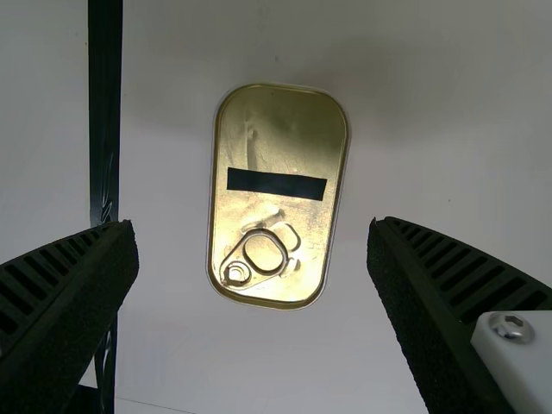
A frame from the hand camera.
**Question:** how far past the spot at (x=277, y=258) is the spot at (x=430, y=183), depth-wise
No need to be exact.
**Answer:** Approx. 3 cm

**Question:** how far past the spot at (x=501, y=317) is the spot at (x=99, y=215), depth-wise
No need to be exact.
**Answer:** Approx. 15 cm

**Question:** I'd like the distance from the camera to the spot at (x=375, y=87). No need to be exact.
**Answer:** Approx. 18 cm

